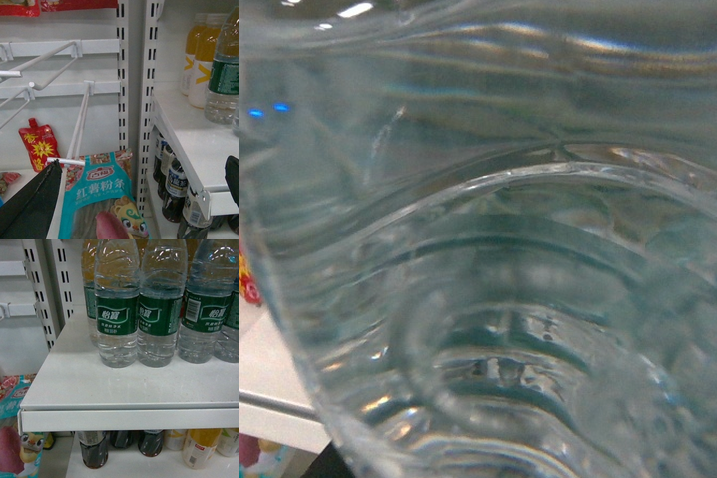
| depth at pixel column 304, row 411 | 32.4 centimetres |
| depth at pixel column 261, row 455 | 50.5 centimetres |
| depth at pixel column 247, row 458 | 50.0 centimetres |
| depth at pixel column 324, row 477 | 7.5 centimetres |
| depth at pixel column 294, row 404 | 32.6 centimetres |
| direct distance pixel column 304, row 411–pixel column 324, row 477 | 28.6 centimetres |
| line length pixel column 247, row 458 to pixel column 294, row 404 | 25.6 centimetres |
